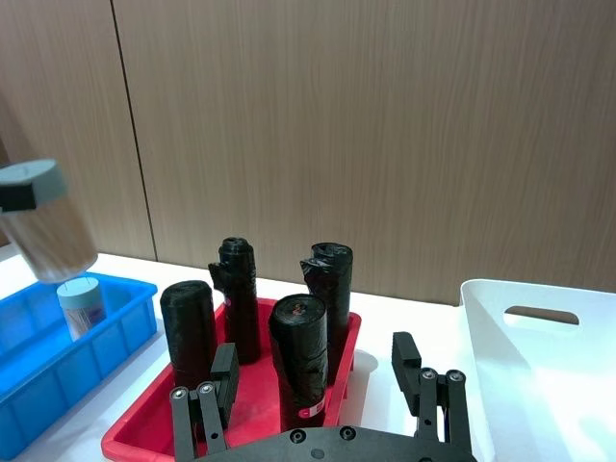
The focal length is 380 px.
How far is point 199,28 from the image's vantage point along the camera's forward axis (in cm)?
57.3

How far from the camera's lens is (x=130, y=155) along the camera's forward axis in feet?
2.261

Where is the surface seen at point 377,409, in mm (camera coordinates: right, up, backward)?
(78, -196, -415)

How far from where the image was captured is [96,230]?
78.0 cm

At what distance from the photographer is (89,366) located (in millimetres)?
429

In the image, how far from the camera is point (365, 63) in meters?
0.518

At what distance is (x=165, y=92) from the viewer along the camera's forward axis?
2.058 ft

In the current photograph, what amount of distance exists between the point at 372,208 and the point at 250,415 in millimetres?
338

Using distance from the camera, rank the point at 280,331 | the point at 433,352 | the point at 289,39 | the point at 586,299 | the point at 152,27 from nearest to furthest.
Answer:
1. the point at 280,331
2. the point at 586,299
3. the point at 433,352
4. the point at 289,39
5. the point at 152,27

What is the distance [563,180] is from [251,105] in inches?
17.78

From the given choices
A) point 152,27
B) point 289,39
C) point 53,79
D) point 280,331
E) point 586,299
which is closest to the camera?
point 280,331

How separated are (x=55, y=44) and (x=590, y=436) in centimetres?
93.4

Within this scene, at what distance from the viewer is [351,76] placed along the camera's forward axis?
529 mm

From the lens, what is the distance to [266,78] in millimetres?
568

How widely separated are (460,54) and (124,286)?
549mm

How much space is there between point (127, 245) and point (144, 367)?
363mm

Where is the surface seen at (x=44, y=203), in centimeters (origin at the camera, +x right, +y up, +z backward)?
(-17.8, 1.9, -25.6)

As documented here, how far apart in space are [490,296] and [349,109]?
1.029 feet

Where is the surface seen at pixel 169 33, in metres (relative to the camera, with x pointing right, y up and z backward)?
(-0.214, 0.311, -0.589)

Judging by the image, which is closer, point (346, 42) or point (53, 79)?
point (346, 42)

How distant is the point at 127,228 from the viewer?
0.753m

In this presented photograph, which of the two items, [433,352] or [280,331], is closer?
[280,331]

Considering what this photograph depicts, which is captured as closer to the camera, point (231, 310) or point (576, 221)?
point (231, 310)
